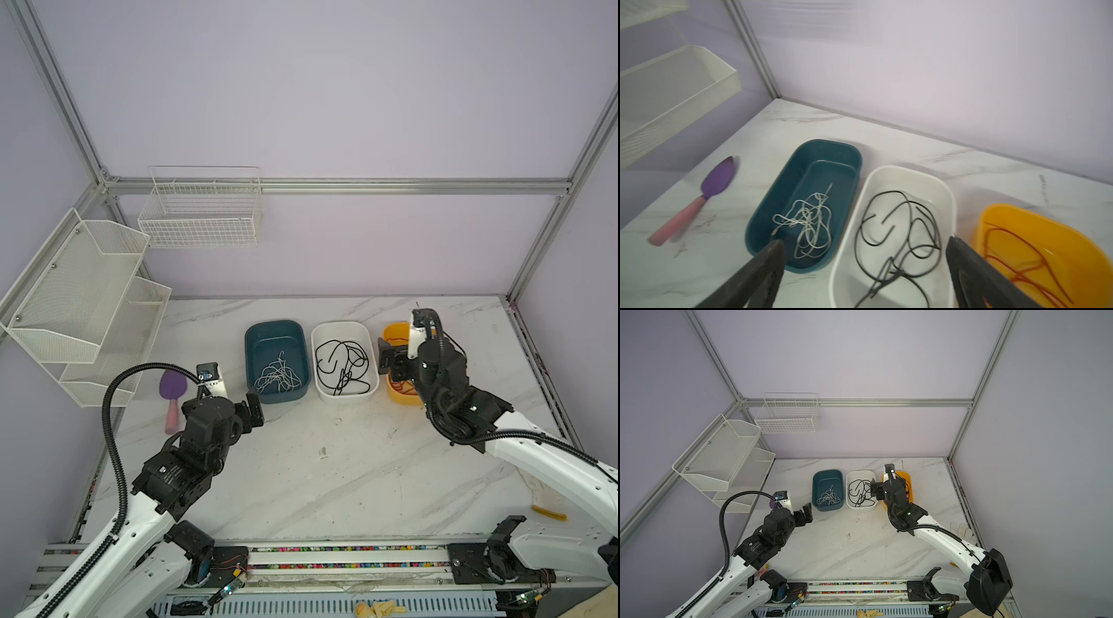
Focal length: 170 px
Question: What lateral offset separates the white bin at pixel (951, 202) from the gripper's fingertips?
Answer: Right: 16 centimeters

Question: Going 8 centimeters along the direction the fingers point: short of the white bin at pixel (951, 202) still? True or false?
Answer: True

